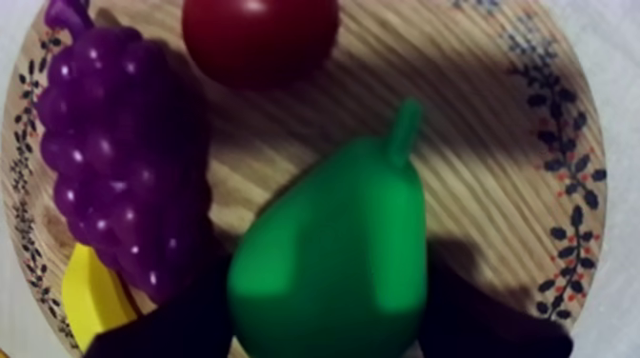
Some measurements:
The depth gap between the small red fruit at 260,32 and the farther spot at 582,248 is 30 millimeters.
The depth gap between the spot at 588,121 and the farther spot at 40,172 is 53 millimeters.
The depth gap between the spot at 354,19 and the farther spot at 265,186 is 25 millimeters.
